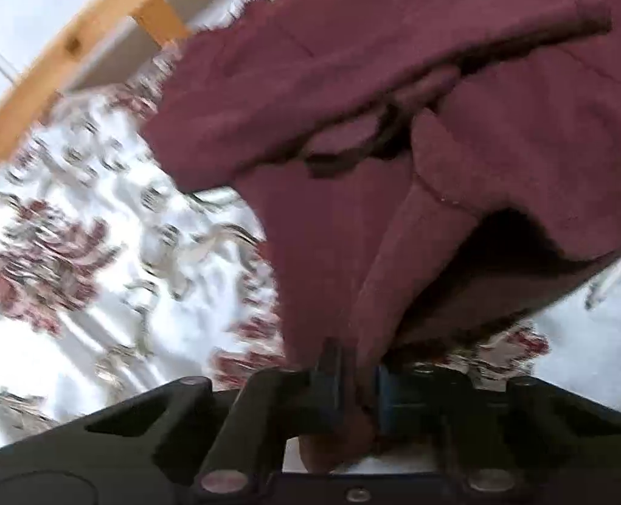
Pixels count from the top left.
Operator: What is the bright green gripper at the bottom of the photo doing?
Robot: The gripper is black, not green, and it is closed on or close to the maroon cloth.
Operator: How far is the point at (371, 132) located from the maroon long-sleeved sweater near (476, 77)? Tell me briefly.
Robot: Looks like 6.6 cm.
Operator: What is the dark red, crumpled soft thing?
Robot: A piece of clothing
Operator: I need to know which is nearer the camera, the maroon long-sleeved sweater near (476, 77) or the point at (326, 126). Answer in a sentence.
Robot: It looks like the maroon long-sleeved sweater near (476, 77) is nearer.
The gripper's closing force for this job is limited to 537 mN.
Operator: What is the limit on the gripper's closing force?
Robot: 537 mN
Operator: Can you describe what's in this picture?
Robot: A black gripper is at a crumpled maroon garment lying on a shiny white fabric with a floral pattern, with a wooden bar in the top left corner.
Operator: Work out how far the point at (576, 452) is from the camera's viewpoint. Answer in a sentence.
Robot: The camera is 6.1 cm from the point at (576, 452).
